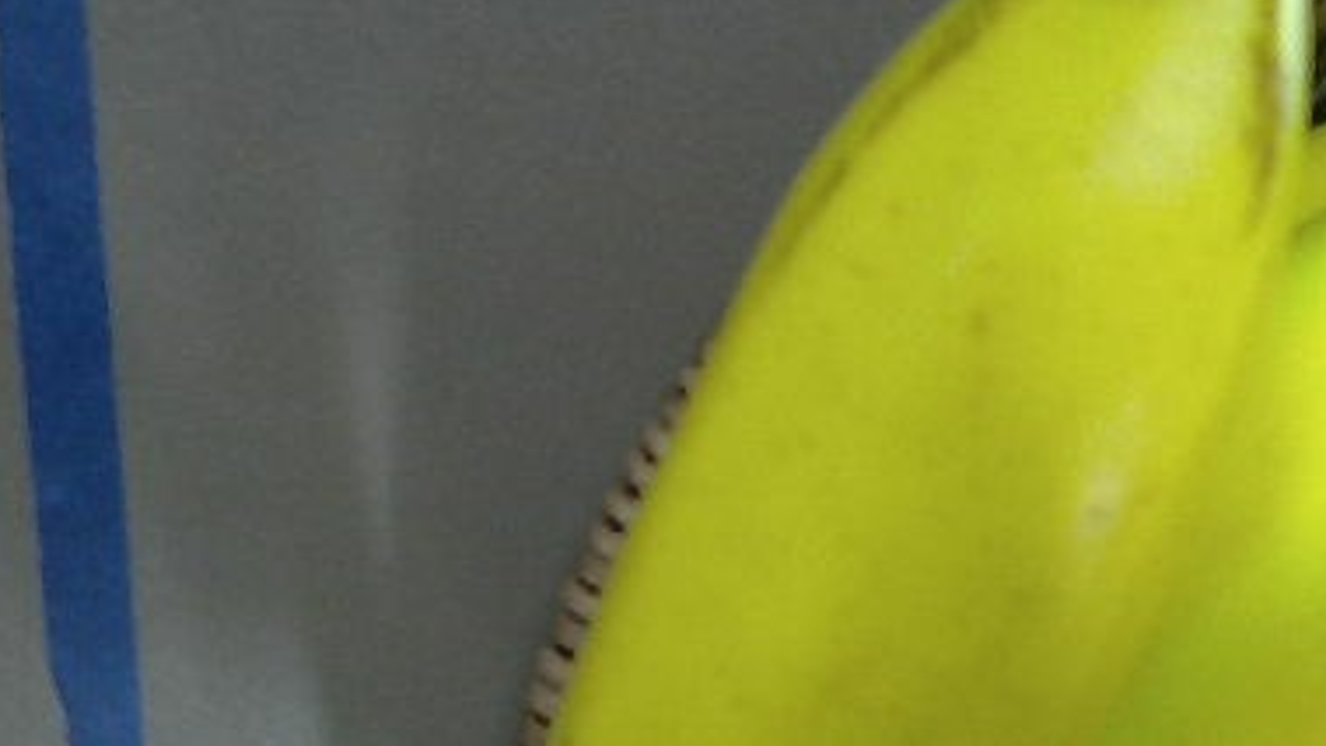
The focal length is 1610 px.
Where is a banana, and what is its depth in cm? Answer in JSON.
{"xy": [890, 569], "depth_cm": 10.5}
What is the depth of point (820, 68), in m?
0.190
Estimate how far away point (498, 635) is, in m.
0.197
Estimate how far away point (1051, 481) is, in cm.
10.2
